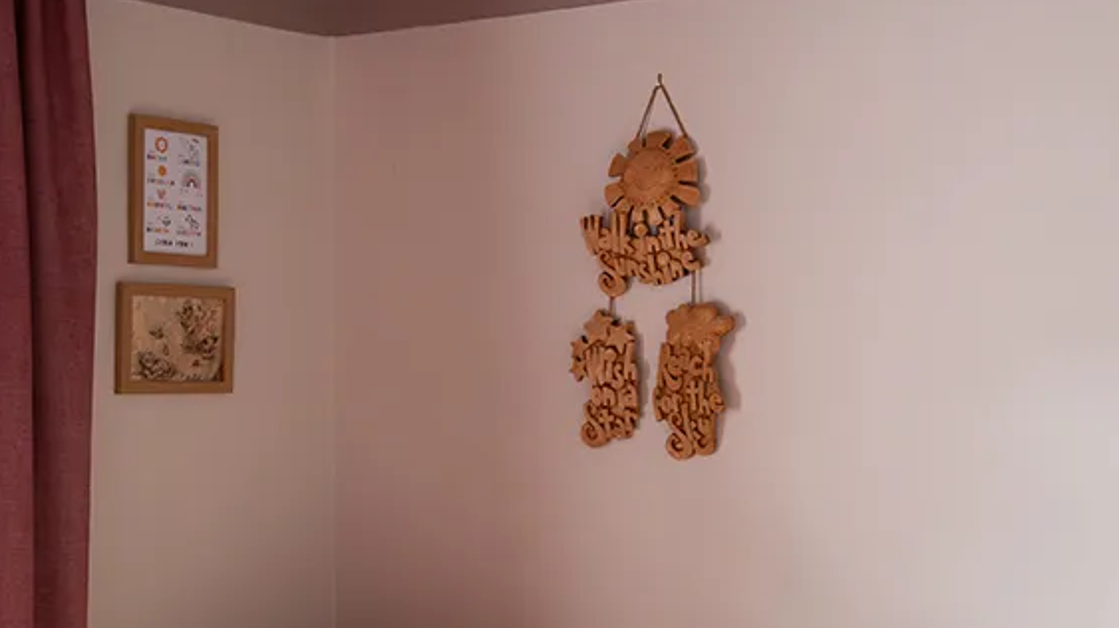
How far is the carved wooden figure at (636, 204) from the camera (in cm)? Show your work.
Opposite edges: (648, 130), (648, 285)
Actual size ≈ 26.6 cm
Apparent size = 285 - 130 = 155 px
Focal length ≈ 1890 px
Distance = focal length * actual size / apparent size = 1890 * 26.6 / 155 = 324.3 cm
